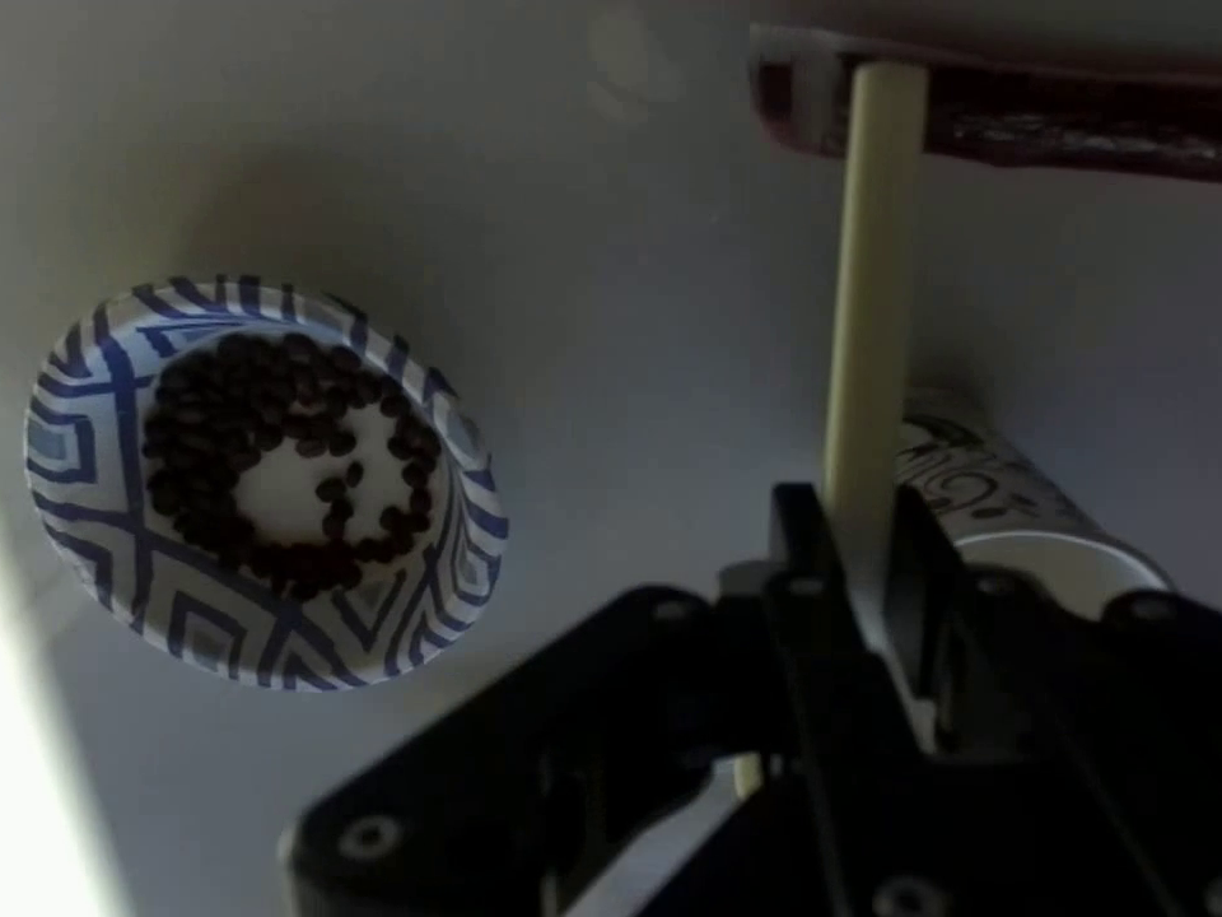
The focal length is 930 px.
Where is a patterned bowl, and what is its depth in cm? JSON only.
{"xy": [97, 420], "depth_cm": 28.6}
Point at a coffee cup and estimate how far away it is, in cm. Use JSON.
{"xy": [980, 478], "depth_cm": 22.0}
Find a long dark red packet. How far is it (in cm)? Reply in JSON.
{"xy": [1125, 121], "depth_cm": 25.3}
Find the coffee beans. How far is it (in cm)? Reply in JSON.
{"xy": [224, 434], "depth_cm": 31.0}
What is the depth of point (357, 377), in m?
0.306
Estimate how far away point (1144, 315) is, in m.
0.290
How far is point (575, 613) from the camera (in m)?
0.355
